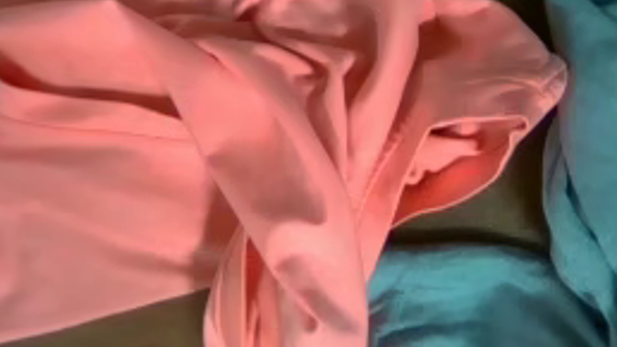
pixel (309,312) depth (from camera) (inches): 11.4
direct distance pixel (230,312)–pixel (309,312) (inches): 1.9
pixel (182,247) depth (inches): 14.1
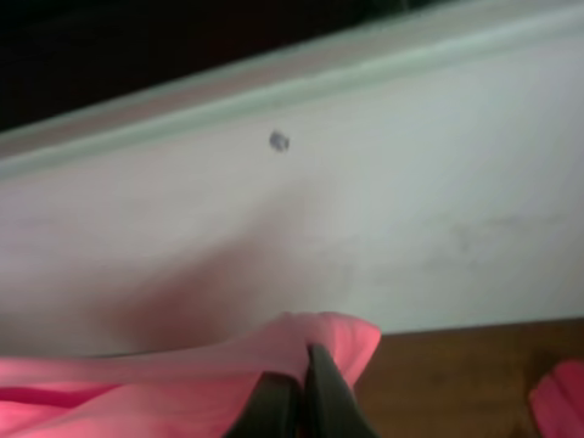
pixel (488,140) depth (from camera) (inches): 13.4
direct distance pixel (488,140)–pixel (93,96) (inches): 15.5
pixel (293,86) depth (inches): 12.8
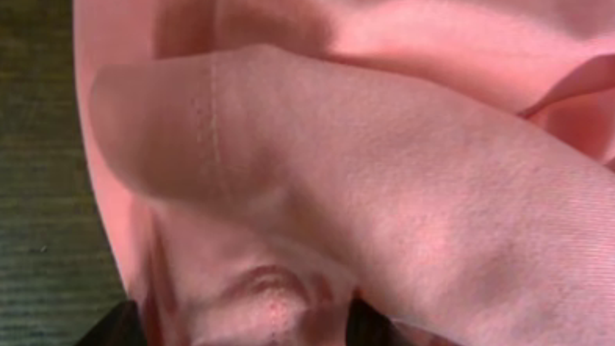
pixel (320,174) depth (from camera) (inches): 3.2
direct distance pixel (525,245)–pixel (298,46) (inches): 2.0
pixel (509,176) depth (inches): 3.5
